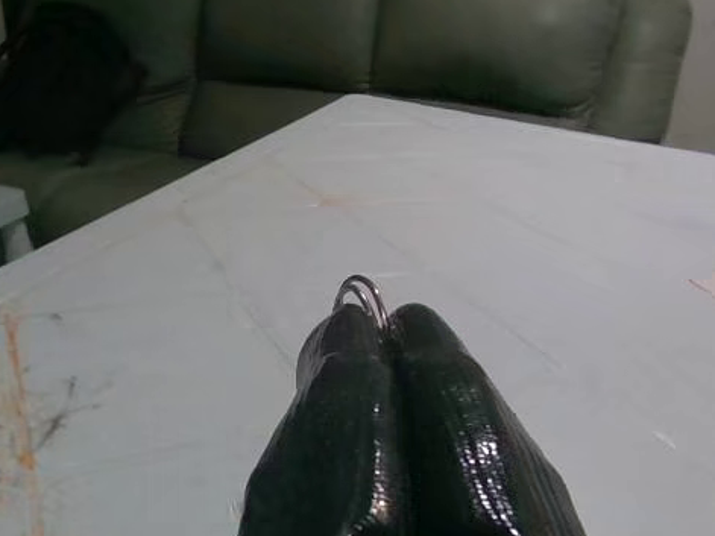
| front-most of point column 119, row 483, point column 497, row 134 | Point column 119, row 483 |
| far object point column 78, row 395 vs point column 178, row 305 | Point column 178, row 305 |
| point column 393, row 325 depth from viewpoint | 9 centimeters |
| dist point column 178, row 305 to point column 497, row 134 | 58 centimeters |
| distance between point column 119, row 483 and point column 78, row 395 | 5 centimeters |
